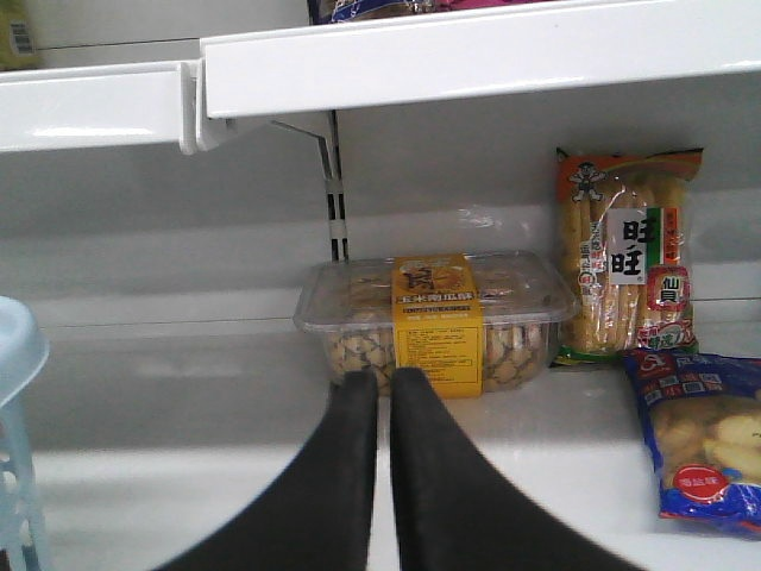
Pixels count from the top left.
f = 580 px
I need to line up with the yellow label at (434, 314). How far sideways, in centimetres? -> right 4.6 cm
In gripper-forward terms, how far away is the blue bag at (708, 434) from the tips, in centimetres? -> 23.1 cm
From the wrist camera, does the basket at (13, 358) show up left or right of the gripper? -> left
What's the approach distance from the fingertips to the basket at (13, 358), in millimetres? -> 103 mm
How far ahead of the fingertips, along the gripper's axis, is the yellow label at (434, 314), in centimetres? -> 33.1 cm
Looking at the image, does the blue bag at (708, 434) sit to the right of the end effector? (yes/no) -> yes
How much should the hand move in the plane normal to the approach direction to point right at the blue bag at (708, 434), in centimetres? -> right 22.3 cm and down 17.9 cm
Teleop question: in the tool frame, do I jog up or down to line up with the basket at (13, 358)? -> down
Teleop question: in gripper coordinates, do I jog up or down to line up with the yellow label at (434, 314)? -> down
